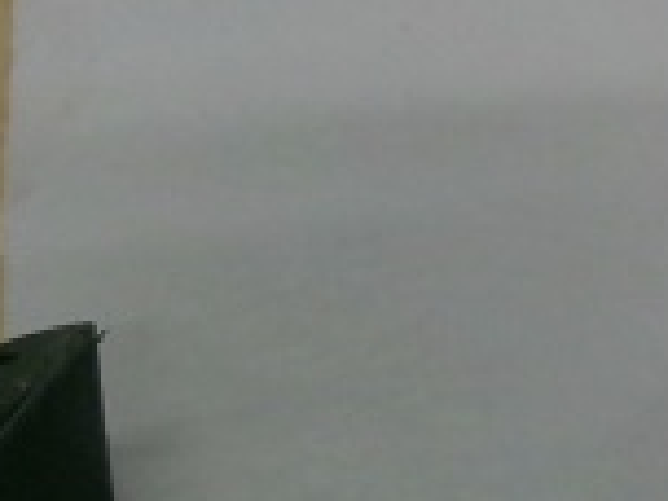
Input: What distance is pixel (314, 76) from the camera at, in millimeters?
Output: 128 mm
Input: How far away from the viewer does pixel (551, 147) sit, in millimeters?
Output: 116 mm
Input: Work out how far pixel (419, 353) is from the camera's viewpoint. (in millimeters)
Output: 98 mm
Input: Tell me the distance from the viewpoint to pixel (195, 138). (in millimeters)
Output: 121 mm
Input: Checking: how far is pixel (520, 63) from pixel (419, 353), in millimeters?
Output: 48 mm
Input: Of the two, pixel (520, 63) and pixel (525, 279), which is closest to the camera?
Output: pixel (525, 279)
Input: Give the depth of pixel (490, 182) relative to the camera. (in millimeters)
Output: 113 mm
